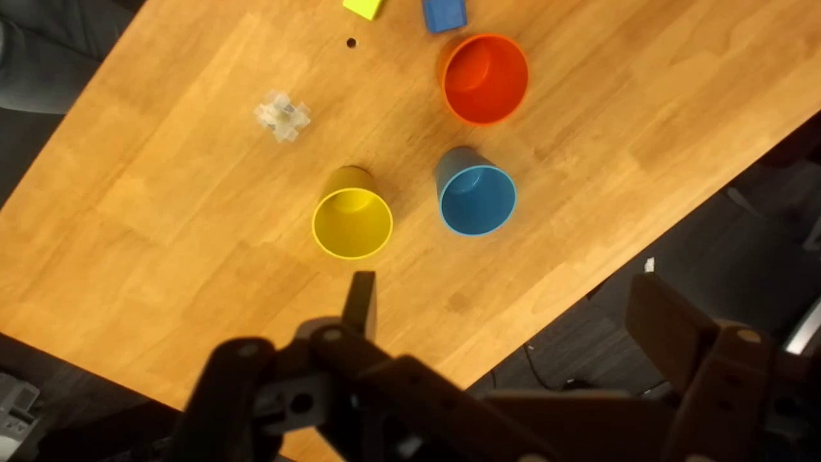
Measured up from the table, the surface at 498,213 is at 7cm.
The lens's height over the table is 49cm.
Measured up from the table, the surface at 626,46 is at 0cm.
